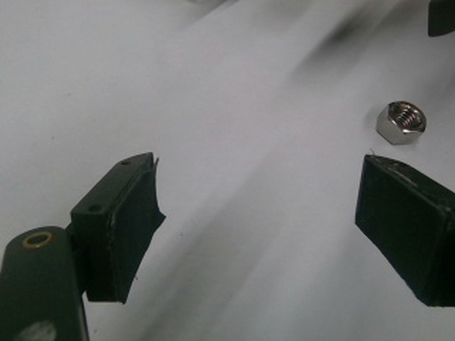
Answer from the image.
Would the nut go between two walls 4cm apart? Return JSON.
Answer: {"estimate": true}
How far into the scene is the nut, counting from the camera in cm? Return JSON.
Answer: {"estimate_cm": 16.2}
